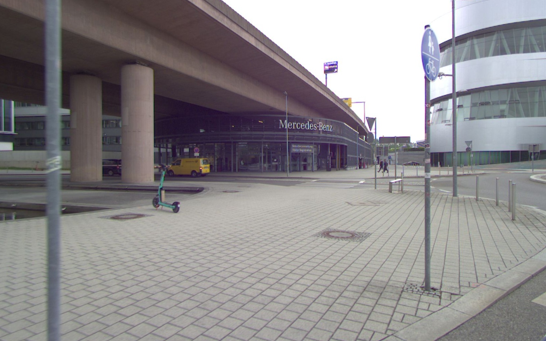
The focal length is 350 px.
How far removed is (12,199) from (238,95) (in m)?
24.3

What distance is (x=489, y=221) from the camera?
332 inches

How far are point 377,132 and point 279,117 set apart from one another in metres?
34.4

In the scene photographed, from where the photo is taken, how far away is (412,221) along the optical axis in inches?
331

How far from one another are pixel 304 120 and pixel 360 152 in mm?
21791

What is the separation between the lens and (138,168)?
72.8 feet

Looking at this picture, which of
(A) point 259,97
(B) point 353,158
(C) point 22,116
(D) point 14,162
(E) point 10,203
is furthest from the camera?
(C) point 22,116

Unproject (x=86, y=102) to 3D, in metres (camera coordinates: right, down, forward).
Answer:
(-12.83, -4.51, 24.11)

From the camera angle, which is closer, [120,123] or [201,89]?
[120,123]

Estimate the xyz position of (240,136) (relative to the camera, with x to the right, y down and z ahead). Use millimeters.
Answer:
(-4118, -4150, 43894)

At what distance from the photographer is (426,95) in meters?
3.97

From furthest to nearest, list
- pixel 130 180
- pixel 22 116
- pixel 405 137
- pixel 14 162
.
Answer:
pixel 22 116 > pixel 14 162 > pixel 405 137 > pixel 130 180

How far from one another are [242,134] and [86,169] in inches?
880

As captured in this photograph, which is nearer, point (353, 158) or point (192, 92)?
point (192, 92)

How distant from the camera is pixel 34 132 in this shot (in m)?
78.5

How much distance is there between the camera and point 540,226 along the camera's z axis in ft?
25.9

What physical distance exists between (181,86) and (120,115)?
9166mm

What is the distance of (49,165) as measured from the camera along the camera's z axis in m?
52.7

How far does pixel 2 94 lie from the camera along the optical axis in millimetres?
32789

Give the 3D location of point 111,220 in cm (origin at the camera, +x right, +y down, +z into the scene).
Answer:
(-367, 108, 799)

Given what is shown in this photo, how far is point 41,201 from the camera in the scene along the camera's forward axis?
1184 centimetres

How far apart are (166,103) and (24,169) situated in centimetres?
2245

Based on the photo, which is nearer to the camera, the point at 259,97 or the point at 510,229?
the point at 510,229
